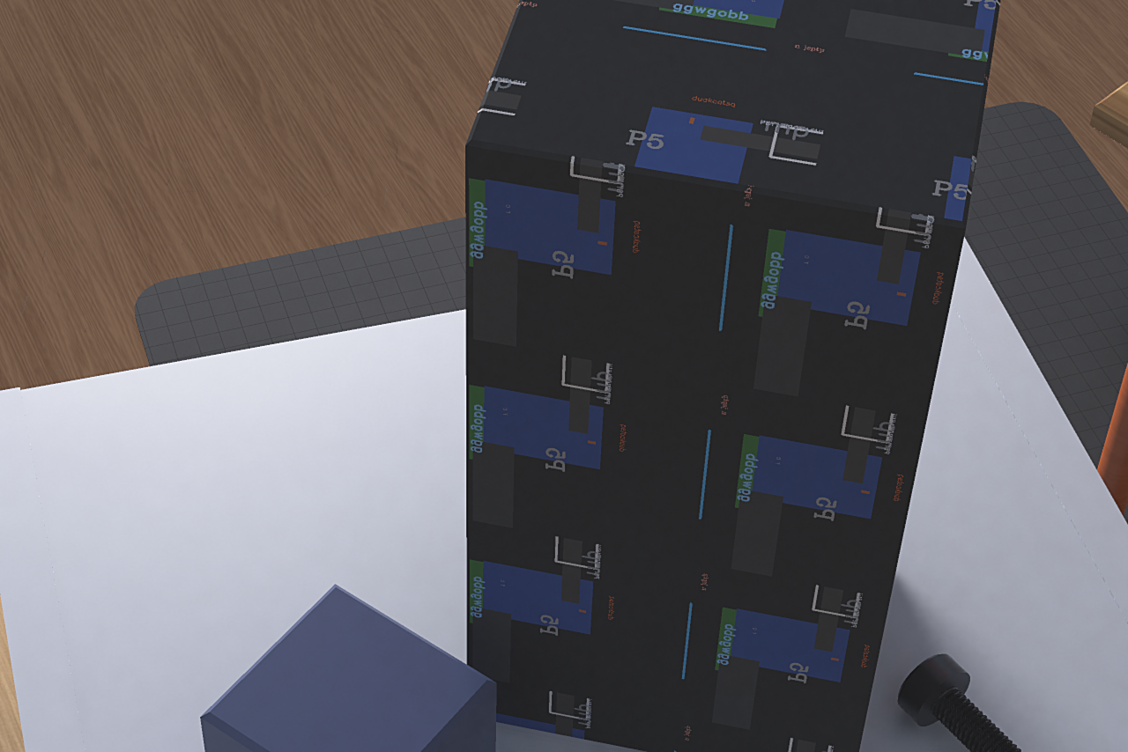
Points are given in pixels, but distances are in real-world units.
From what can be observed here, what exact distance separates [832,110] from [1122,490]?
0.917 feet

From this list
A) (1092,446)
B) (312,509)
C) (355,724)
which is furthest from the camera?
(1092,446)

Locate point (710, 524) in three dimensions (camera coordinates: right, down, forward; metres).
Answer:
(0.027, 0.028, 0.455)

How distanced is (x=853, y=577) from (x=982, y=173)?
1.619 feet

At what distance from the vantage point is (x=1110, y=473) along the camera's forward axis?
0.650 metres

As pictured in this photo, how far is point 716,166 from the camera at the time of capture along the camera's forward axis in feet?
1.300

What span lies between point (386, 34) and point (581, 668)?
1.916 metres

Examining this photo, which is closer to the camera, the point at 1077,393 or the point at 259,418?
the point at 259,418

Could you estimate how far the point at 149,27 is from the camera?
2.361 meters

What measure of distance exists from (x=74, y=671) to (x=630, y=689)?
0.122 m

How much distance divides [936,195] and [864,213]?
1.2 cm

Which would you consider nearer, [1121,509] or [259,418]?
[259,418]

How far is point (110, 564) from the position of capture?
0.544 meters

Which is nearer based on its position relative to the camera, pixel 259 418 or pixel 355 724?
pixel 355 724

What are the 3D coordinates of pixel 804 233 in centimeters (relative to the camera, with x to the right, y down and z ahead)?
(3.9, -2.3, 39.7)

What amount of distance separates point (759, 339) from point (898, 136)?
0.043m

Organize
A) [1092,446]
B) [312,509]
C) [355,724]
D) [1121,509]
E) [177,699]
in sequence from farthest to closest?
[1092,446] > [1121,509] > [312,509] > [177,699] > [355,724]

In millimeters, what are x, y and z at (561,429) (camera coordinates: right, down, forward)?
(0, 10, 445)

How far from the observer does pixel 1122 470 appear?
648 millimetres

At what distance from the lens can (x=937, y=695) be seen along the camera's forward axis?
512mm

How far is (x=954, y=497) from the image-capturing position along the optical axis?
564 mm

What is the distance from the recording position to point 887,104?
40.8cm

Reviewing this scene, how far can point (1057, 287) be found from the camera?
2.899 feet
